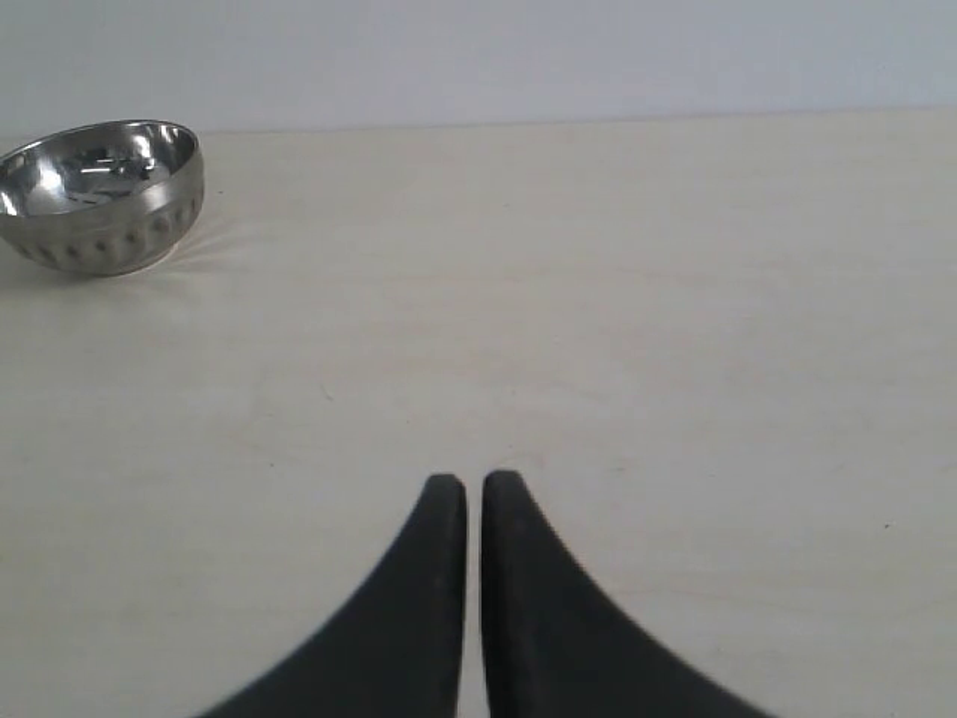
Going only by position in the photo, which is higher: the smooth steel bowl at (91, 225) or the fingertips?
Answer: the smooth steel bowl at (91, 225)
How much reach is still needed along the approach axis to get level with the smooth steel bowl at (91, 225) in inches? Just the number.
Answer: 12.6
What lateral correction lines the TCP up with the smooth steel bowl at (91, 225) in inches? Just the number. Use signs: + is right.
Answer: -8.5
